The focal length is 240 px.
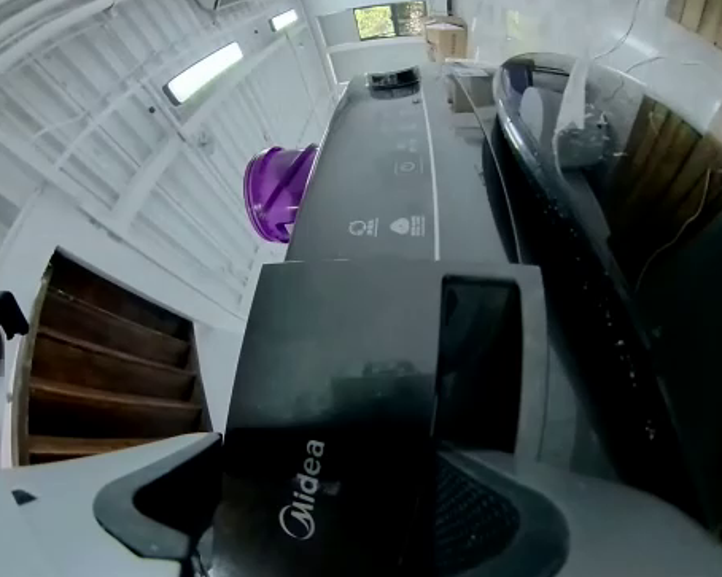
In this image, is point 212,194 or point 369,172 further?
point 212,194

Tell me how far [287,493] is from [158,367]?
171.6 centimetres

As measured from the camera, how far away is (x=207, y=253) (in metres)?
2.040

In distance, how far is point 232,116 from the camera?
2216 mm

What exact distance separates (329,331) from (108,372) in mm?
1568

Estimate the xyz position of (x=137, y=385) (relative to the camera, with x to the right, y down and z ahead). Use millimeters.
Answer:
(-1332, 552, 993)

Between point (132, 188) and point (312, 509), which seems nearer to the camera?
point (312, 509)

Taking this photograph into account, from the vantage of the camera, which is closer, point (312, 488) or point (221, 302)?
point (312, 488)

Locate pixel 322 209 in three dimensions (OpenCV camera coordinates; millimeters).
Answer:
(-24, -51, 150)

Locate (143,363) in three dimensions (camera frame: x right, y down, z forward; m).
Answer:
(-1.311, 0.423, 1.058)

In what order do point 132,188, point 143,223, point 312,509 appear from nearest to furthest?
point 312,509 → point 132,188 → point 143,223

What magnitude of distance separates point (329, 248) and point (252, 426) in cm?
9.9

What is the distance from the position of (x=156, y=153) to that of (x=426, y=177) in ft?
7.035

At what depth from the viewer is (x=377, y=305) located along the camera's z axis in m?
0.105

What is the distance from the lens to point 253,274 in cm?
279.3

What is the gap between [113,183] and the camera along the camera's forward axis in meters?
1.090

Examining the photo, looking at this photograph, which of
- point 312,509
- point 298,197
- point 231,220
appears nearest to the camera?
point 312,509

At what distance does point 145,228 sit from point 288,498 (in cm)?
211.8

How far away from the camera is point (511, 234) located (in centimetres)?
13.1

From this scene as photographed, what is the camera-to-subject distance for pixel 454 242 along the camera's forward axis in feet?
0.423

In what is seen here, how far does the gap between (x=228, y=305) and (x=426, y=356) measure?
7.676ft

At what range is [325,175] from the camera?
0.167 metres

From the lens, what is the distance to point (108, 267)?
0.948 meters
